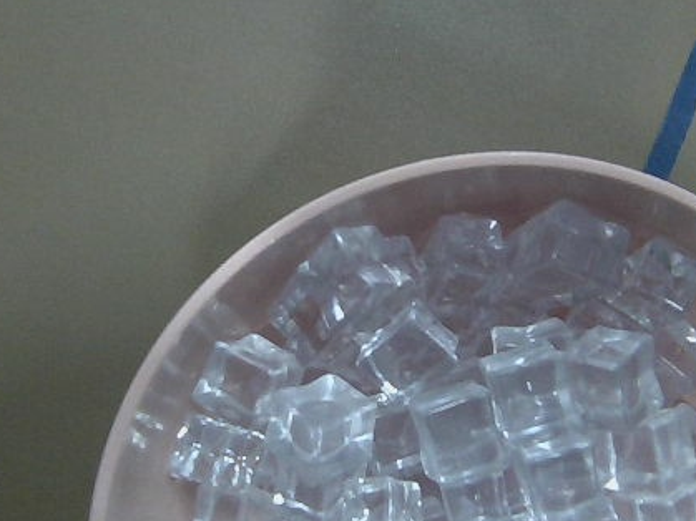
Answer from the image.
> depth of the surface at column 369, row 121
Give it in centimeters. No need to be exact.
roughly 28 cm
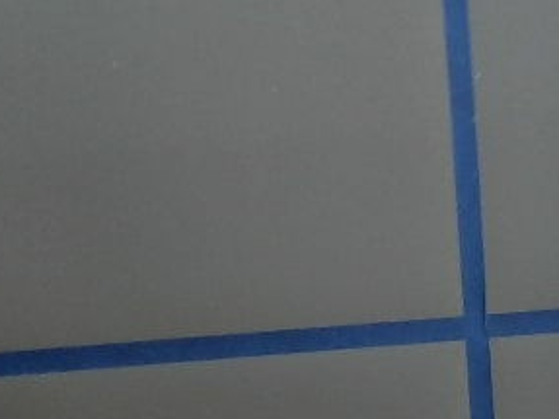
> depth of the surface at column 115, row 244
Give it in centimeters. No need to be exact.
roughly 37 cm
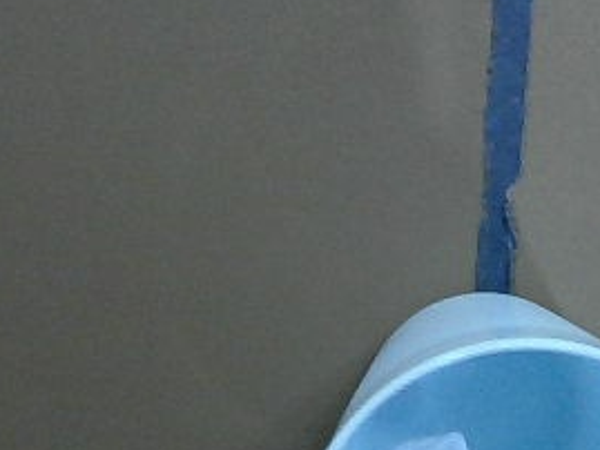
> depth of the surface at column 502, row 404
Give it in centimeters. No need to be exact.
roughly 25 cm
